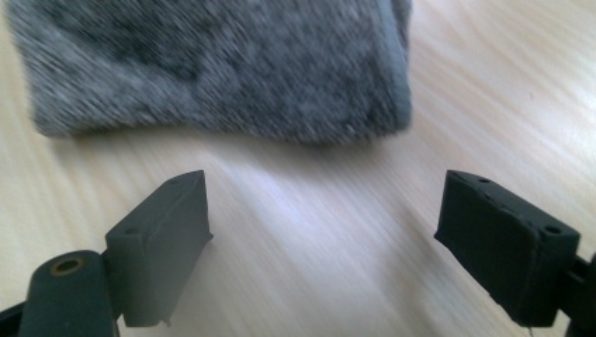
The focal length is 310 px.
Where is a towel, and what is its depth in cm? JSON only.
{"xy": [211, 63], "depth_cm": 13.5}
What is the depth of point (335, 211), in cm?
11.8
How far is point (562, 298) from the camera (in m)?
0.063
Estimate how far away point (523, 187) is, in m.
0.126
